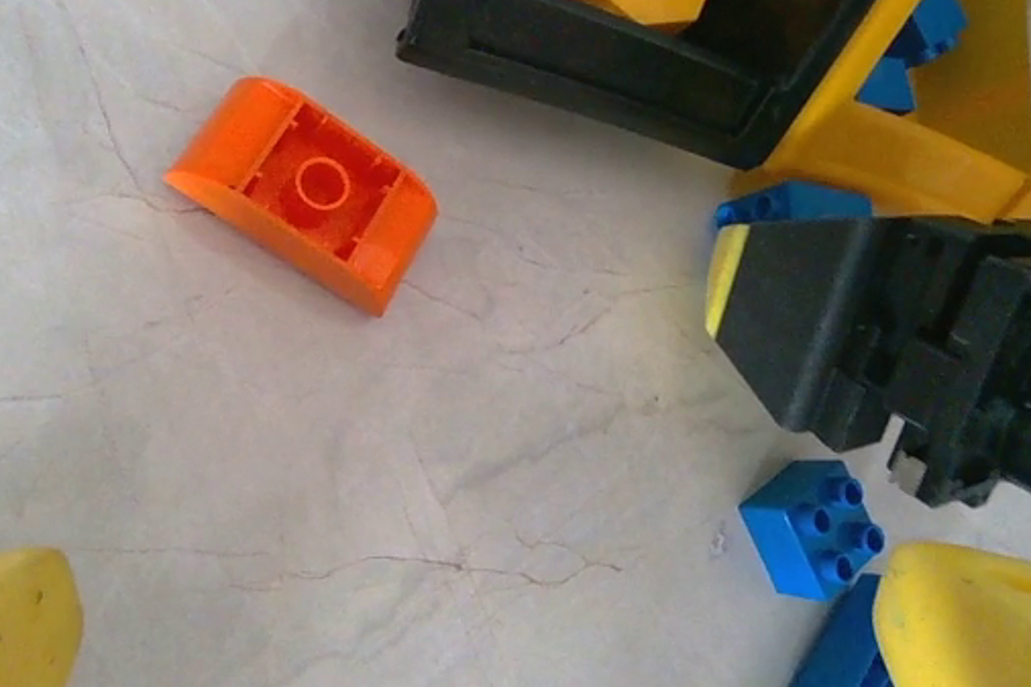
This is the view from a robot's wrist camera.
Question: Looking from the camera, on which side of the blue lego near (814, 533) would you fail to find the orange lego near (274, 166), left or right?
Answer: right

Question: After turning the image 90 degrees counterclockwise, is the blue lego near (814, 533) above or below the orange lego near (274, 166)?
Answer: above

